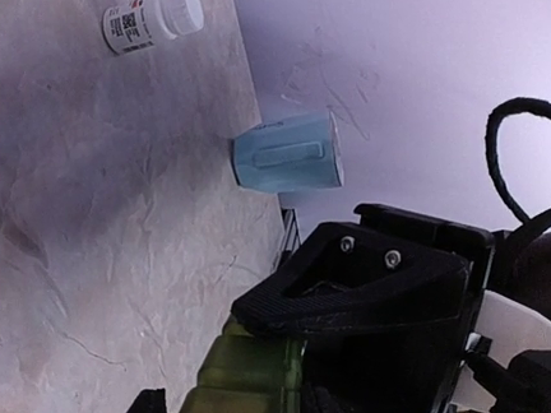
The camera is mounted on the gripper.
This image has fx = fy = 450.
Question: Suppose a fan blew on the white cap at (181, 5) from the side that faces away from the centre of the picture. Which way would it get pushed, right or left?
Answer: Right

Question: Assuming grippers parked at each side edge of the image and the closer one picks things up, will the right gripper pick up the white bottle at (151, 21)?
Answer: No

Question: To fix the centring error on the white cap at (181, 5), should the camera be rotated left or right?
Answer: Left

